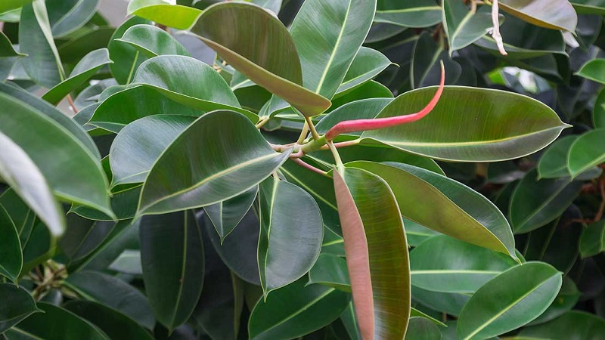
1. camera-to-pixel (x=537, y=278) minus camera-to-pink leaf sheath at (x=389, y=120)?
Roughly 34.0 cm.
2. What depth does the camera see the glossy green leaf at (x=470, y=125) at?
Maybe 82.8 cm.
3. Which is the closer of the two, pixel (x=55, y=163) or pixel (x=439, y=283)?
The closer one is pixel (x=55, y=163).
